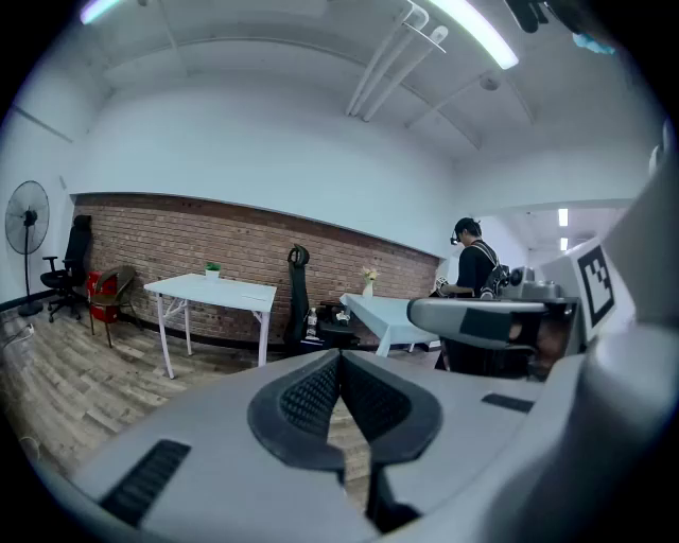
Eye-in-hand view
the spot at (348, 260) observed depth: 1.76 m
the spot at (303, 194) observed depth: 1.40 m
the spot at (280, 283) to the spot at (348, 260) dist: 0.76 m
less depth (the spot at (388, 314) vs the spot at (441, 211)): the spot at (388, 314)
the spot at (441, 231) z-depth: 2.01 m
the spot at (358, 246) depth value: 1.78 m
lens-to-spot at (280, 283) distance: 1.55 m
